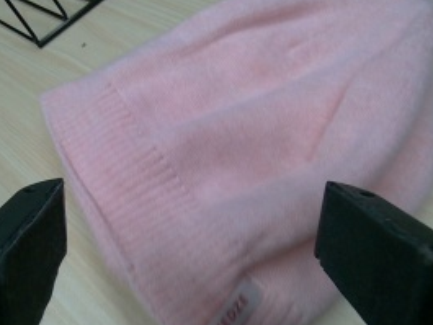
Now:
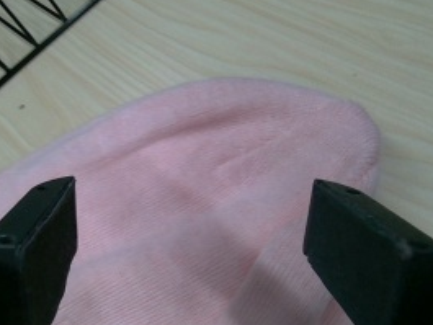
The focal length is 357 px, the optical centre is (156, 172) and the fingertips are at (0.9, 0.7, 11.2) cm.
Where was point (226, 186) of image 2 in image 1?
[298, 65]
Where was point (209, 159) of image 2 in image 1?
[282, 43]
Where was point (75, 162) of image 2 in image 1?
[162, 51]
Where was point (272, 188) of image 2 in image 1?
[338, 62]
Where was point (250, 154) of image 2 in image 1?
[318, 37]
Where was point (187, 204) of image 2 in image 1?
[265, 80]
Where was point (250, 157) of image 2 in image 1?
[318, 40]
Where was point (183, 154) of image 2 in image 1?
[259, 40]
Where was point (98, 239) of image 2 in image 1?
[188, 109]
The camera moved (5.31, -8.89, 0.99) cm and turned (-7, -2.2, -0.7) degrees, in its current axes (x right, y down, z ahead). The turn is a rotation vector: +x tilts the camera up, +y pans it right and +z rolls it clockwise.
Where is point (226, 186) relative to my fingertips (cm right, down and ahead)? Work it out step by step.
In image 1: (298, 65)
Lens distortion: small
With the camera's turn undone = (298, 65) rotated by (7, 2.2, 0.7) degrees = (323, 15)
Disparity in y = 15 - 186 = -171 px
Pixels from centre = 15 - 172 = -157 px
Depth = (focal length * move down - pixels from centre * move ahead) / disparity = (357 * (-8.89) - (-157) * 0.99) / (-171) = (-3173.73 - (-155.43)) / (-171) = -3018.3 / (-171) = 17.7 cm
Right of the camera = (x - centre x) * depth / focal length = (226 - 156) * 17.7 / 357 = 3.5 cm
Down from the camera = (y - centre y) * depth / focal length = (186 - 172) * 17.7 / 357 = 0.7 cm
From the fingertips = (right, down, depth) - fingertips = (3.5, 0.7, 17.7) - (0.9, 0.7, 11.2) = (2.6, 0.0, 6.5) cm
Is that point where the fingertips would close? no
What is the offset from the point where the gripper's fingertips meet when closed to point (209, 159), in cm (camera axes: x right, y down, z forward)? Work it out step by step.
In image 1: (282, 43)
Lens distortion: small
With the camera's turn undone = (282, 43) rotated by (7, 2.2, 0.7) degrees = (307, -10)
Disparity in y = -10 - 159 = -169 px
Pixels from centre = -10 - 172 = -182 px
Depth = (focal length * move down - pixels from centre * move ahead) / disparity = (357 * (-8.89) - (-182) * 0.99) / (-169) = (-3173.73 - (-180.18)) / (-169) = -2993.55 / (-169) = 17.7 cm
Right of the camera = (x - centre x) * depth / focal length = (209 - 156) * 17.7 / 357 = 2.6 cm
Down from the camera = (y - centre y) * depth / focal length = (159 - 172) * 17.7 / 357 = -0.6 cm
From the fingertips = (right, down, depth) - fingertips = (2.6, -0.6, 17.7) - (0.9, 0.7, 11.2) = (1.7, -1.3, 6.5) cm
Is that point where the fingertips would close? no
